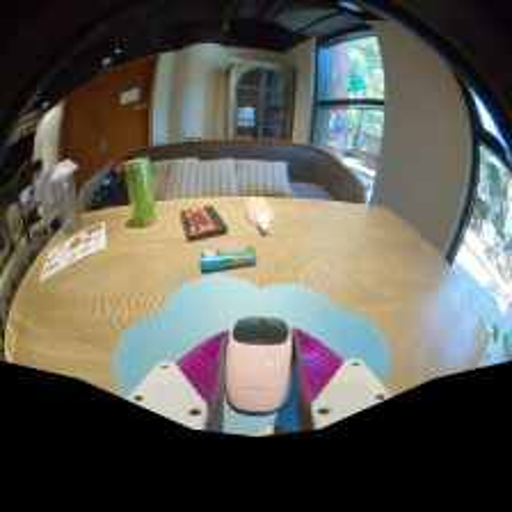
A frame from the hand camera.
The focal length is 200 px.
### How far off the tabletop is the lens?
Approximately 0.194 m

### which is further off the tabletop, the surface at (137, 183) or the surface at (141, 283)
The surface at (137, 183)

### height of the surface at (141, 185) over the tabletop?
Approximately 0.097 m

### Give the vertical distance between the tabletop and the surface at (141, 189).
Approximately 0.088 m

